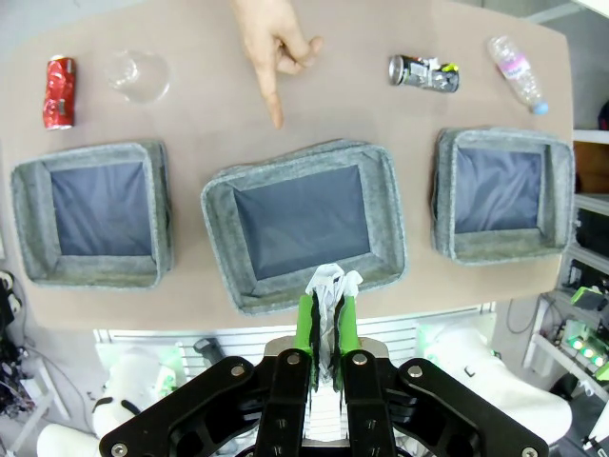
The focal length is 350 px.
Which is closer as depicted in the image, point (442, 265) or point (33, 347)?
point (442, 265)

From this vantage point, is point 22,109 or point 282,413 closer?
point 282,413

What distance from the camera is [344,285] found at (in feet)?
0.484

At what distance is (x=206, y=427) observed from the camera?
91mm

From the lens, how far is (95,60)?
18.16 inches

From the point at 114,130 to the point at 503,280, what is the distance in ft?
2.554

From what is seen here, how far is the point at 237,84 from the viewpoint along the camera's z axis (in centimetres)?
52.5

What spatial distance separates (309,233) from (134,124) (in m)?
0.348

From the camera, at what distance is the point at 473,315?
66.9cm

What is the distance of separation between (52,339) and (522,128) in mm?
1961

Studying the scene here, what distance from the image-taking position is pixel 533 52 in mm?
488

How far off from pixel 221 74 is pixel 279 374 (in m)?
0.532

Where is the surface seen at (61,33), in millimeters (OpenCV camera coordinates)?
(-428, -360, 430)

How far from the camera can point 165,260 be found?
0.504m

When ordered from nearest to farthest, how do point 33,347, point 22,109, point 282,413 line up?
point 282,413
point 22,109
point 33,347

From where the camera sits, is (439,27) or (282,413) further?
(439,27)

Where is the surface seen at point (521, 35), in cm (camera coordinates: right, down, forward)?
(41.6, -37.7, 47.7)

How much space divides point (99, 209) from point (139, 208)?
72 millimetres

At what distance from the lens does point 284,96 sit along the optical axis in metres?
0.517

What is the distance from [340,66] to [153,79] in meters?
0.306

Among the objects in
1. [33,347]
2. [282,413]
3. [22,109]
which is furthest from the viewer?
[33,347]

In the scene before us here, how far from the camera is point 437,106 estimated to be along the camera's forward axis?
0.529 meters

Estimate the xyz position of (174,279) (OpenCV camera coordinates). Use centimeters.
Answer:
(-21.3, 7.3, 55.3)
